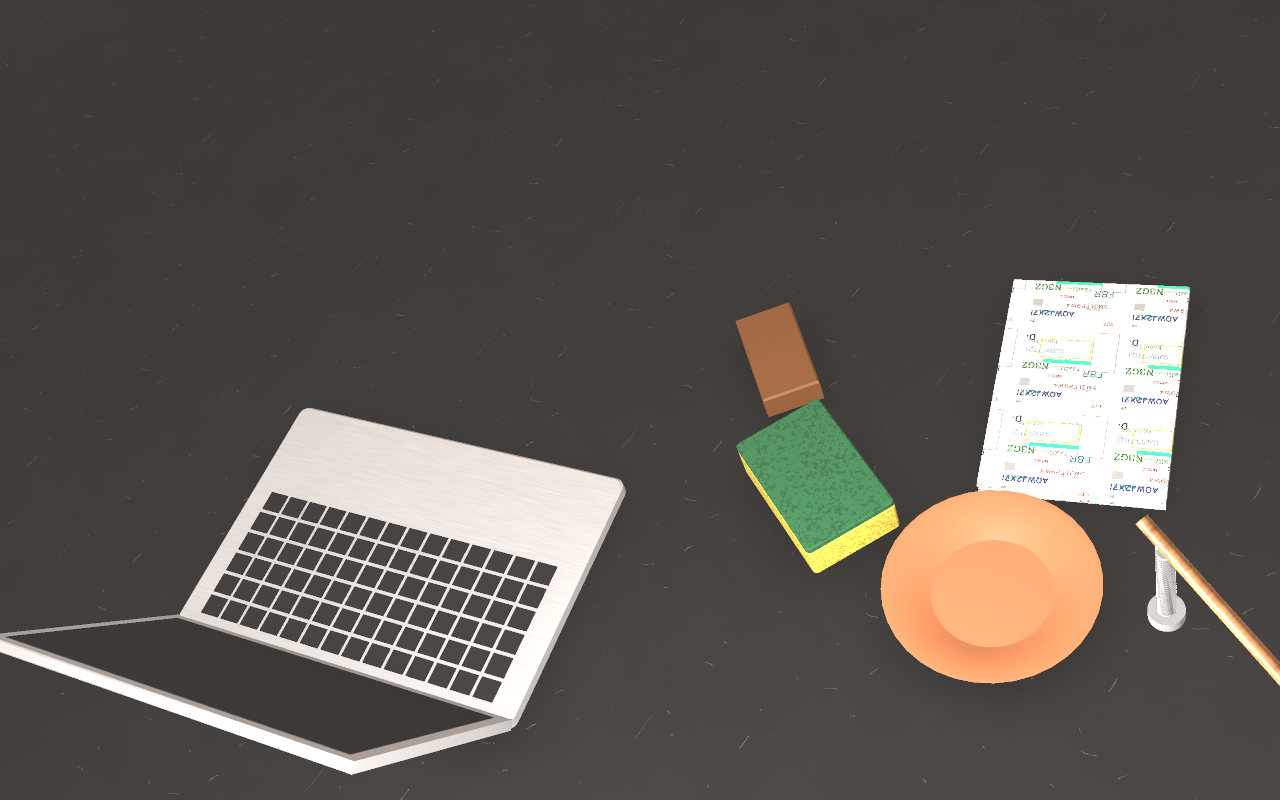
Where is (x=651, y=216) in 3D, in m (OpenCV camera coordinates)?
(0.010, -0.155, 1.366)

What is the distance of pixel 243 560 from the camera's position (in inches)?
49.31

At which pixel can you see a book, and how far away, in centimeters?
(1087,393), 114.1 centimeters

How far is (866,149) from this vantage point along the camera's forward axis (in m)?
1.345

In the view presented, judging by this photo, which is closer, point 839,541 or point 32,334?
point 839,541

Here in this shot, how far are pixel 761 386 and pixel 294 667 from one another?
1.293 feet

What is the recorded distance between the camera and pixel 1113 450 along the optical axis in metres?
1.109

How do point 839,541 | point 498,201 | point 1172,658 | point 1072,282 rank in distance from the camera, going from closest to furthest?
1. point 1172,658
2. point 839,541
3. point 1072,282
4. point 498,201

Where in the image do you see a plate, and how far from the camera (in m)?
[992,586], 1.081 m

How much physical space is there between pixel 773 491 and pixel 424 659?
277 mm

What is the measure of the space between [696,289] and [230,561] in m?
0.426

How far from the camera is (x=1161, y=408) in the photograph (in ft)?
3.668

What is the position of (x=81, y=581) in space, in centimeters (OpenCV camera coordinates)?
(-45.0, 14.6, 130.1)

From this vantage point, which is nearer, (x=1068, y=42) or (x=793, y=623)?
(x=793, y=623)

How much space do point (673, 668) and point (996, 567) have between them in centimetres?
23.0

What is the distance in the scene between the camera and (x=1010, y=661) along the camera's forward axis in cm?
103.8

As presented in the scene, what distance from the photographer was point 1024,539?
1092 mm

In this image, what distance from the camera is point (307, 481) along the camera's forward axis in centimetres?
128.3

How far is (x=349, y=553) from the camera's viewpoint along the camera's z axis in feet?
4.032
